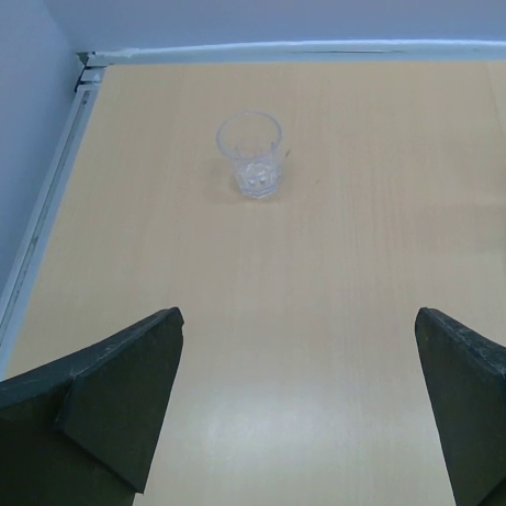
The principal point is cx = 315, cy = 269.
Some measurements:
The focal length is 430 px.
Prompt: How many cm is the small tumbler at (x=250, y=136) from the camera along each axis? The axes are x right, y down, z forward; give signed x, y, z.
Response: (-7.1, -14.6, 47.1)

